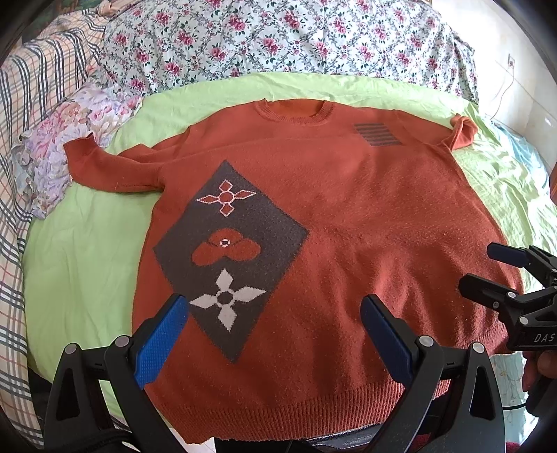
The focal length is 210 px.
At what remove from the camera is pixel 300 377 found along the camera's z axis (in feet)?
0.481

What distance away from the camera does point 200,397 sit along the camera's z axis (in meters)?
0.138

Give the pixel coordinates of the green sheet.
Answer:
(80, 251)

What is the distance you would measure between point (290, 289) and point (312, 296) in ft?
0.070

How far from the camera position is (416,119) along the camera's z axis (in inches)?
14.20

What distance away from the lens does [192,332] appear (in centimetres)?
17.4

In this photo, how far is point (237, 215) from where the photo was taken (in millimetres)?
249

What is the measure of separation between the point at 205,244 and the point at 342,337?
167 millimetres

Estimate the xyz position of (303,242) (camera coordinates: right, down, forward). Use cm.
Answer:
(3.0, 0.8, 22.5)

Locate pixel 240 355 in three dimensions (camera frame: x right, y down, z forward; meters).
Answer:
(-0.030, 0.102, 0.160)

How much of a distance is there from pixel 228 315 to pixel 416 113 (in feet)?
1.982

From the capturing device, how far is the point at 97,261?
0.746 feet

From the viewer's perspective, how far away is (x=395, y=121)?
1.204ft

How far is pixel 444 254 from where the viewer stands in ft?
0.601

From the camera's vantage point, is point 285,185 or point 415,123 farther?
point 415,123

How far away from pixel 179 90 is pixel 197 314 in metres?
0.616

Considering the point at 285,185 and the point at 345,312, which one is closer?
the point at 345,312

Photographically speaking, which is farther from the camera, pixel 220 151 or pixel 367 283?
pixel 220 151
